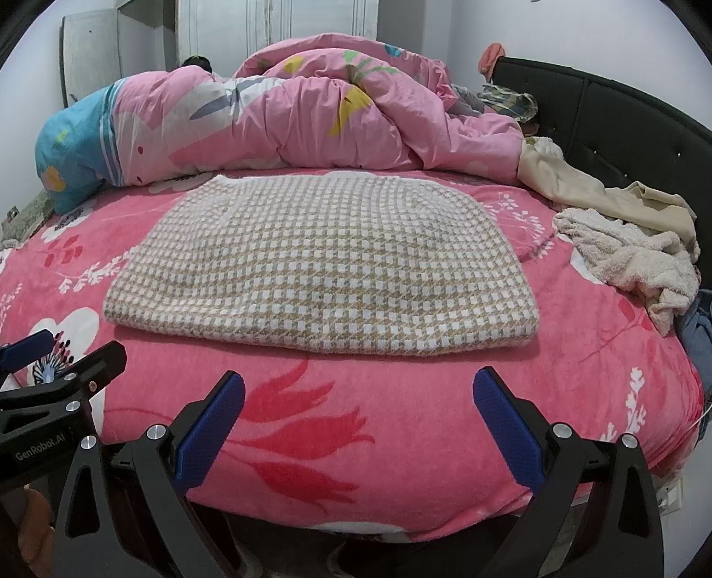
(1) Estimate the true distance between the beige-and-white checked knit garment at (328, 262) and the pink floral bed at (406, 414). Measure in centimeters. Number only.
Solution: 15.4
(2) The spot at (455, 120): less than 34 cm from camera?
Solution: no
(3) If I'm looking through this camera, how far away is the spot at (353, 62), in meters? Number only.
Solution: 0.471
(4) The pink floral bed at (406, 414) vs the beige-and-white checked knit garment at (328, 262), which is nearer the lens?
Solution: pink floral bed
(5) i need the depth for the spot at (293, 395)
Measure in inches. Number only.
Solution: 8.9
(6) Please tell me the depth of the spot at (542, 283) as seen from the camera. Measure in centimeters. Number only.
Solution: 32.2
